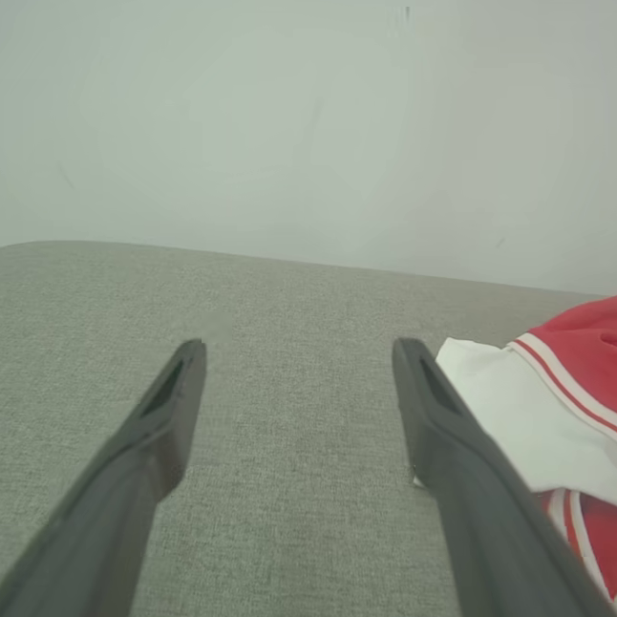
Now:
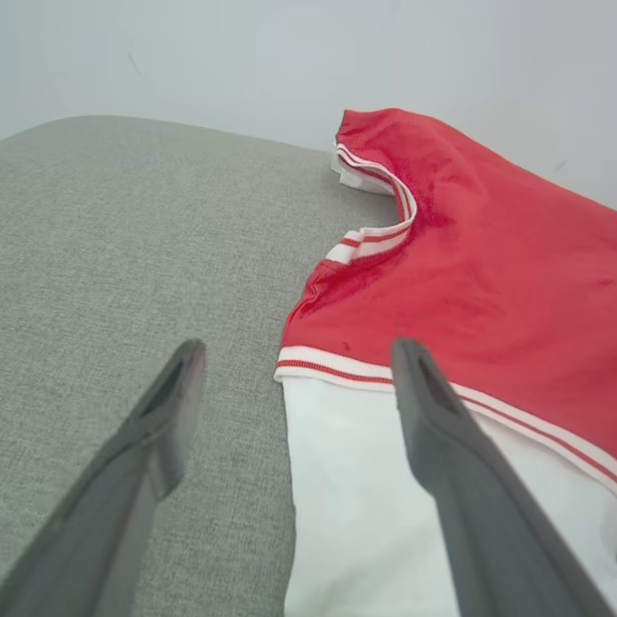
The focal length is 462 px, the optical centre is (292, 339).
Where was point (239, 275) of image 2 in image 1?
hidden
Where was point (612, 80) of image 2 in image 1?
[536, 160]
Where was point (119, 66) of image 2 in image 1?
[55, 185]
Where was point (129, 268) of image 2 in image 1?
[42, 453]
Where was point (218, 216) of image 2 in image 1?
[146, 367]
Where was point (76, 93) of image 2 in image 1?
[13, 213]
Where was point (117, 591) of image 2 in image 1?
on the gripper
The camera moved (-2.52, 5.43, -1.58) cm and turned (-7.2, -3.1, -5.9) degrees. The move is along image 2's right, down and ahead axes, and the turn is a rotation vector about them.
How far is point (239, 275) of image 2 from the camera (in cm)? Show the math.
In image 1: hidden, so can't triangulate
Depth by eye: about 25.9 cm
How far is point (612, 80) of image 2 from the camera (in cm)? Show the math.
In image 1: (536, 160)
Lens distortion: too large to triangulate
Depth by eye: about 54.4 cm
